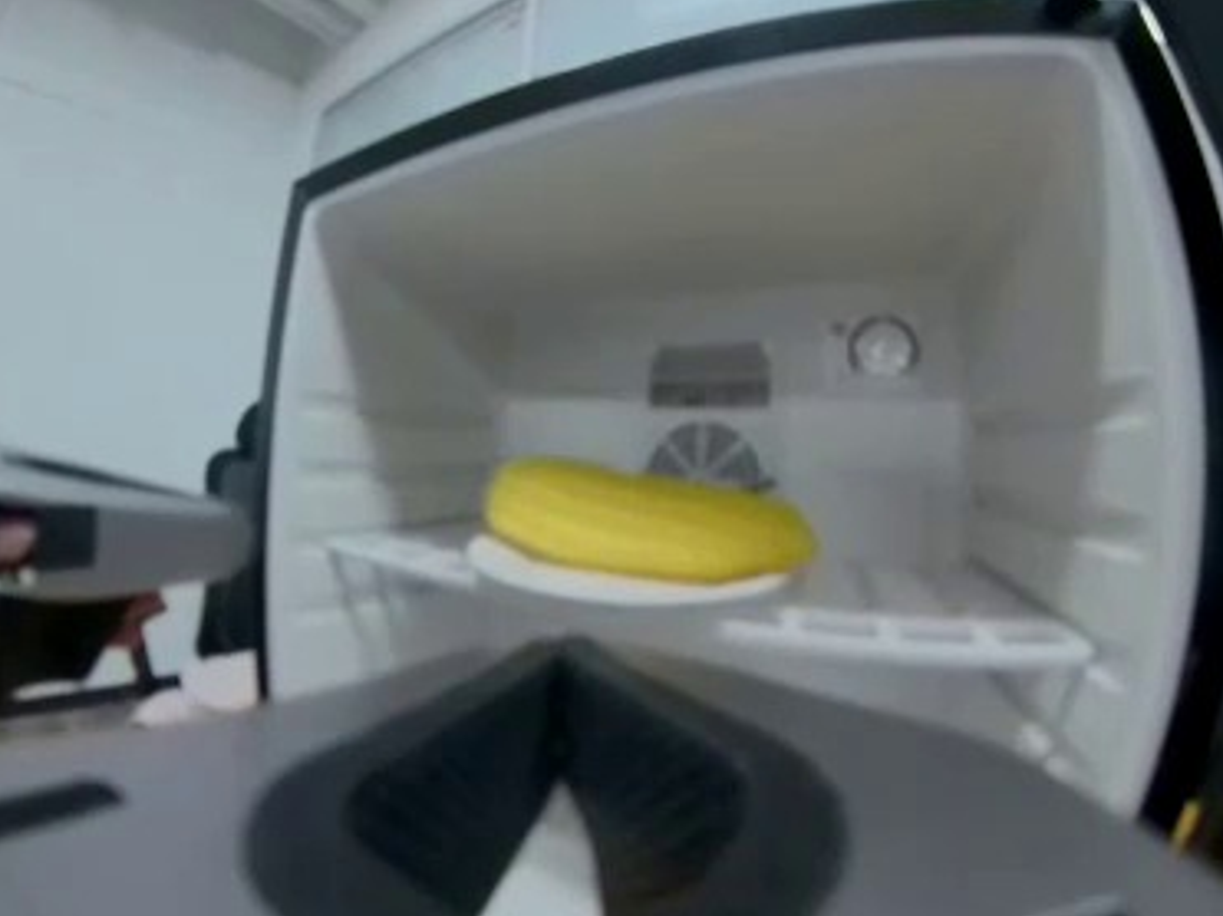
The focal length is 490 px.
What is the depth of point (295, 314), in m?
0.248
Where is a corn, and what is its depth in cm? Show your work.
Position in the image: (565, 512)
Edge pixels: (489, 500), (811, 554)
Apparent span = √((811 - 489)² + (554 - 500)²) = 326 px
Actual span ≈ 14.1 cm
Distance = focal length × actual span / apparent span = 490 × 14.1 / 326 = 21.2 cm
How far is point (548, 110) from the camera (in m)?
0.178
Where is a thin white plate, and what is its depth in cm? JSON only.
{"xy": [654, 594], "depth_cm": 17.0}
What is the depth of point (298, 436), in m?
0.248
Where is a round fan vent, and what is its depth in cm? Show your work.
Position in the image: (713, 453)
Edge pixels: (661, 444), (758, 459)
Apparent span = √((758 - 661)² + (459 - 444)²) = 98 px
Actual span ≈ 6.7 cm
Distance = focal length × actual span / apparent span = 490 × 6.7 / 98 = 33.5 cm
